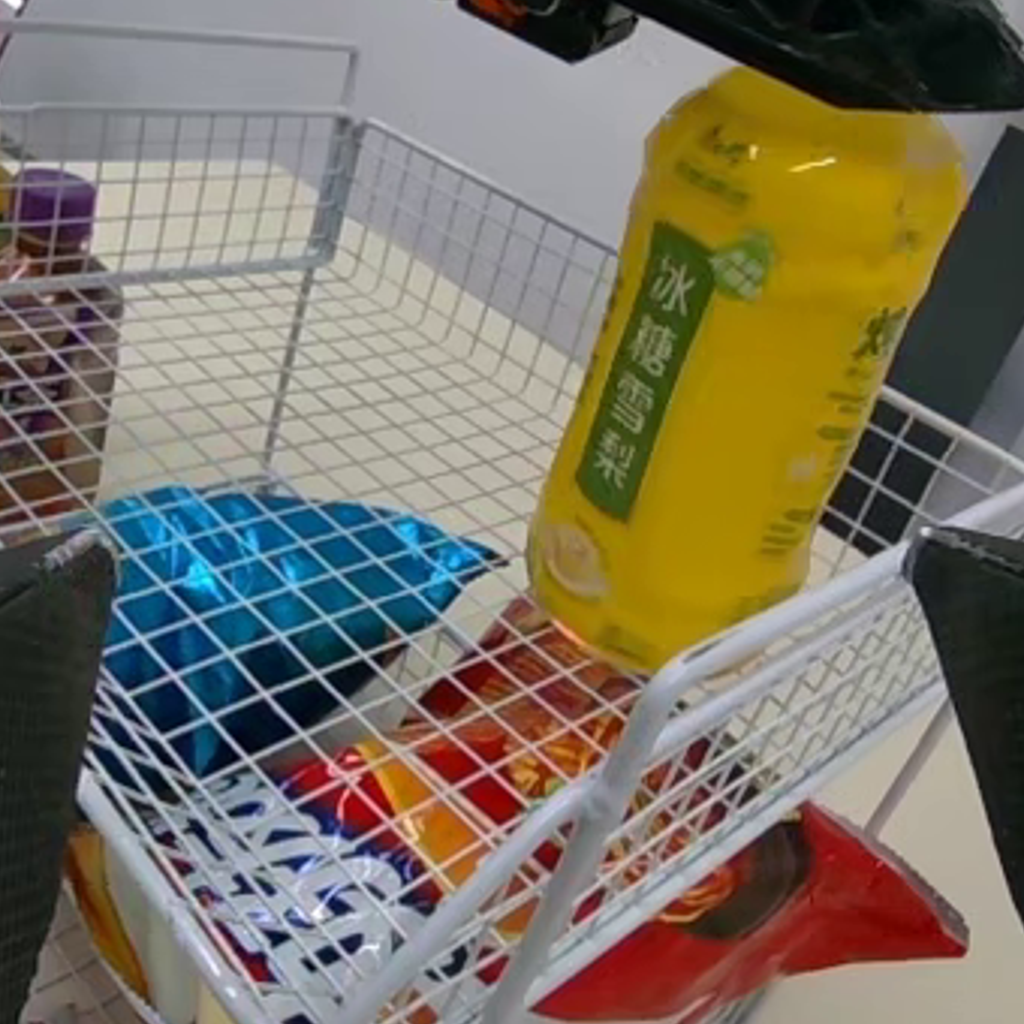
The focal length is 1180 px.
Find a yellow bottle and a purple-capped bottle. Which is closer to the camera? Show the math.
Yellow bottle: at (796, 218), depth ≈ 20.5 cm
Purple-capped bottle: at (34, 347), depth ≈ 39.8 cm
Comparison: 20.5 < 39.8
Closer to the camera: yellow bottle
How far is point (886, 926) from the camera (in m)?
0.291
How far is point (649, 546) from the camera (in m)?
0.240
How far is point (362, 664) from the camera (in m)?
0.339
